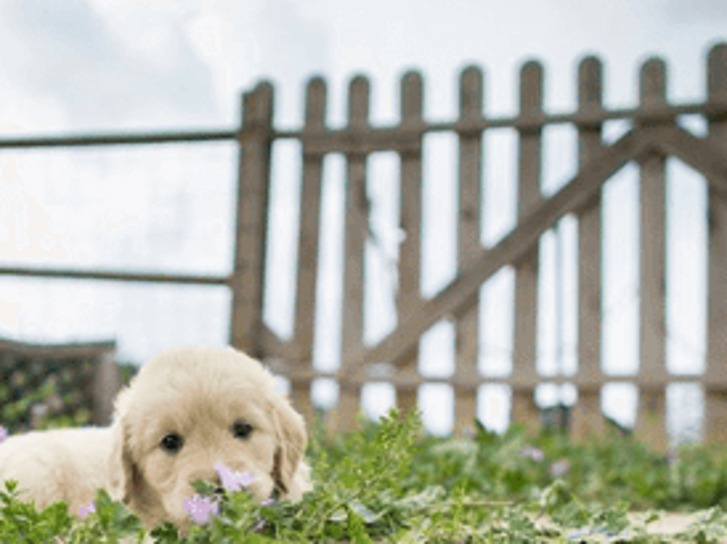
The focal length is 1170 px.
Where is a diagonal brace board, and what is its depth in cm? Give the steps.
Location: (505, 250)
Opposite edges: (346, 370), (646, 134)
Size in pixels = √((646 - 346)² + (370 - 134)²) = 382 px
True size ≈ 92.2 cm
Distance from the camera = focal length · true size / size in pixels = 1170 · 92.2 / 382 = 282.4 cm
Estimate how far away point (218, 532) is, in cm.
123.7
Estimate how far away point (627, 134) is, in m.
2.770
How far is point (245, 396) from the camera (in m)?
1.500
